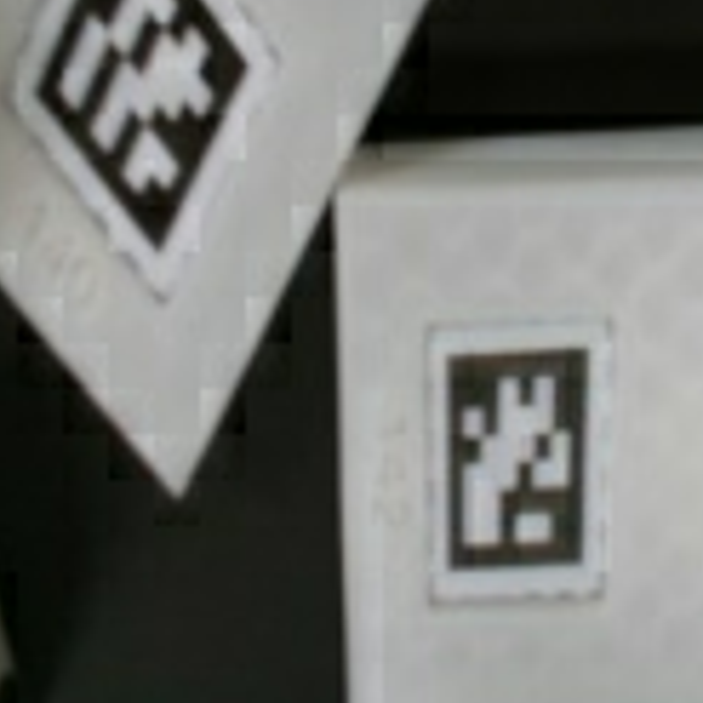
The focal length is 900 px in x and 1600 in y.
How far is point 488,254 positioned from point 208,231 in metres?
0.038

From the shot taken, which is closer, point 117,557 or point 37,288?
point 37,288

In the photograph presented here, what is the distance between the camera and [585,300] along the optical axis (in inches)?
4.79

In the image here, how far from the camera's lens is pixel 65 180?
124 mm

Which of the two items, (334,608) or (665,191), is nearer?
(665,191)

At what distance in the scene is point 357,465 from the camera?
130 millimetres

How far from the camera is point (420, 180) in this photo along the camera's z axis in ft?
0.399

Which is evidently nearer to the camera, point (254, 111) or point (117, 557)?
point (254, 111)

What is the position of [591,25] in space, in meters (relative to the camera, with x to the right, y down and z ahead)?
(0.034, -0.026, 0.126)

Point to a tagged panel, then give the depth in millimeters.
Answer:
[168, 37], 119 millimeters

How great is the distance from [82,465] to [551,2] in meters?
0.084

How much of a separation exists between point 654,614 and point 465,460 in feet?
0.103

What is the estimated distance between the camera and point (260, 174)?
121mm

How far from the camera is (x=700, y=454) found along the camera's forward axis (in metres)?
0.125

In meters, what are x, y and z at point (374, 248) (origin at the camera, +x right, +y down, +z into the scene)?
(0.003, -0.008, 0.123)

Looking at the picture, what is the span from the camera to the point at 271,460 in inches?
5.77

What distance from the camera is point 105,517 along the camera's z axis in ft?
0.497
